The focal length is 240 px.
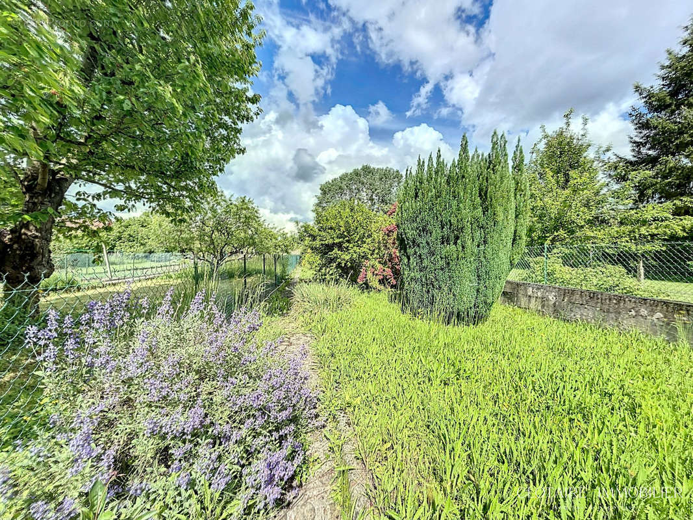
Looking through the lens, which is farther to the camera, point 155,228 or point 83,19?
point 155,228

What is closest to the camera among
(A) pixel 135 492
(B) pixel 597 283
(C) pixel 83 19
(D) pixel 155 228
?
(A) pixel 135 492

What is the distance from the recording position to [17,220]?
108 inches

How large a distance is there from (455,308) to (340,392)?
9.77ft

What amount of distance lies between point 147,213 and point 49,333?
245 inches

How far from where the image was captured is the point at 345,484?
1562 millimetres

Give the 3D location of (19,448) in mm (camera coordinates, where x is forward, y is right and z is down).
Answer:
(1545, -2065, 1188)

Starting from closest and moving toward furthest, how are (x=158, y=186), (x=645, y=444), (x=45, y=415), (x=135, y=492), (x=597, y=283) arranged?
1. (x=135, y=492)
2. (x=645, y=444)
3. (x=45, y=415)
4. (x=158, y=186)
5. (x=597, y=283)

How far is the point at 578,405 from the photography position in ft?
7.02

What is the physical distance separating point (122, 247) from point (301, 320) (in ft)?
75.1

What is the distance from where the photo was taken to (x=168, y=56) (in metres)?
3.23

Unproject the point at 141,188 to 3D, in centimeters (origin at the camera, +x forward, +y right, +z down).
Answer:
(442, -371, -129)

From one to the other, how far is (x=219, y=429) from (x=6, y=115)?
3.14 m

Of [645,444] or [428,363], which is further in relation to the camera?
[428,363]

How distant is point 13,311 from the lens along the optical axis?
330 cm

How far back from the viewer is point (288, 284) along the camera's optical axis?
10.4 metres

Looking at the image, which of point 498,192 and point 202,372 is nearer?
point 202,372

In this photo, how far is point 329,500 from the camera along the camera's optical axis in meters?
1.58

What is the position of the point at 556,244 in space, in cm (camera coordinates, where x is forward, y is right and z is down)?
(961, 827, -63)

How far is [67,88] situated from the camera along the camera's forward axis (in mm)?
2057

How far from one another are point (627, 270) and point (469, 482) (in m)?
7.63

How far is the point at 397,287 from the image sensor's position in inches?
294

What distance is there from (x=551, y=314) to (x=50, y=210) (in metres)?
8.65
